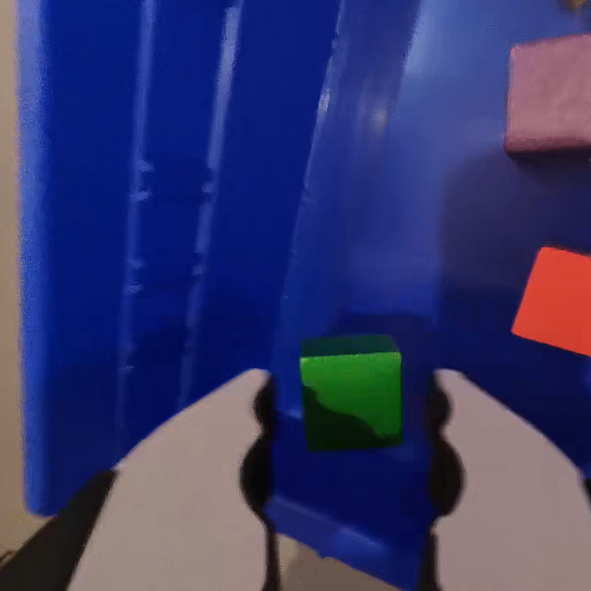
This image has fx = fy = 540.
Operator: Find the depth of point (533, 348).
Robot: Around 17 cm.
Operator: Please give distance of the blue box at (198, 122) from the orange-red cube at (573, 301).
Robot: Around 11 cm.
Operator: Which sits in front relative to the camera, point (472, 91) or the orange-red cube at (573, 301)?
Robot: The orange-red cube at (573, 301).
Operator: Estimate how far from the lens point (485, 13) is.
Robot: Around 17 cm.
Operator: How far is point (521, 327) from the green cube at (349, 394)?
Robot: Around 6 cm.
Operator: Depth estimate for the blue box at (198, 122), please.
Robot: Around 15 cm.
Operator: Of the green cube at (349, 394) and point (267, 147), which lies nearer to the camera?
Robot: The green cube at (349, 394).
